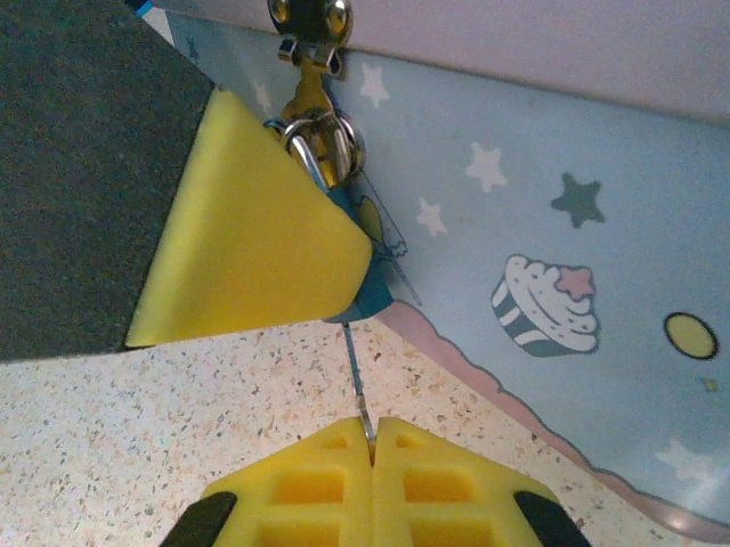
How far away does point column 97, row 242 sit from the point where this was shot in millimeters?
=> 52 mm.
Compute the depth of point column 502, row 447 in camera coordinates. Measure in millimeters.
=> 133 mm.
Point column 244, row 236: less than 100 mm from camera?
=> Yes.
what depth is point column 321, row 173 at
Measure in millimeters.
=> 87 mm.
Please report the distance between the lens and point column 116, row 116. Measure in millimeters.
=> 52 mm.
